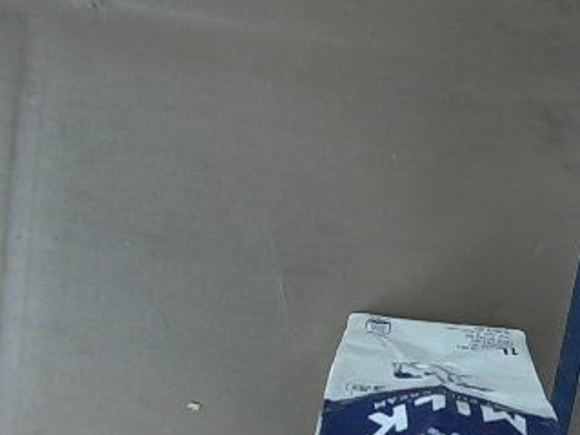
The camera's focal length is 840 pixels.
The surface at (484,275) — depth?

about 346mm

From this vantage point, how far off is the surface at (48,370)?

about 376mm

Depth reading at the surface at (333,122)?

about 347mm

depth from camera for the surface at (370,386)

about 266mm

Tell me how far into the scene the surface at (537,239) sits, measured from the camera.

about 341mm

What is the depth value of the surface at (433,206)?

about 345mm

